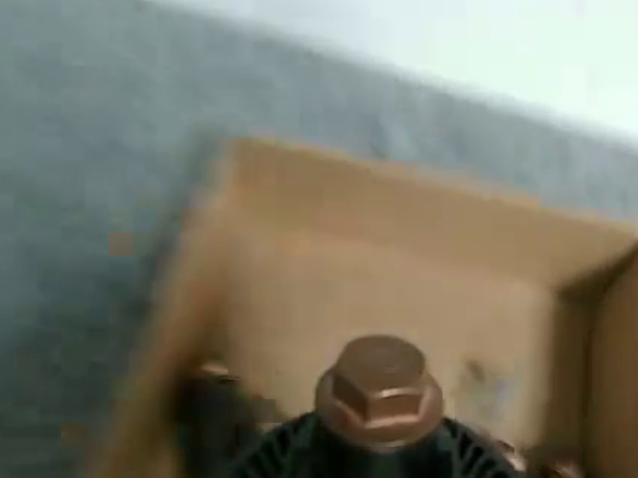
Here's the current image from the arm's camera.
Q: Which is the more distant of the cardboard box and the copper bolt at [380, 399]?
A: cardboard box
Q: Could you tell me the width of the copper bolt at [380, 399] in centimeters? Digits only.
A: 2.1
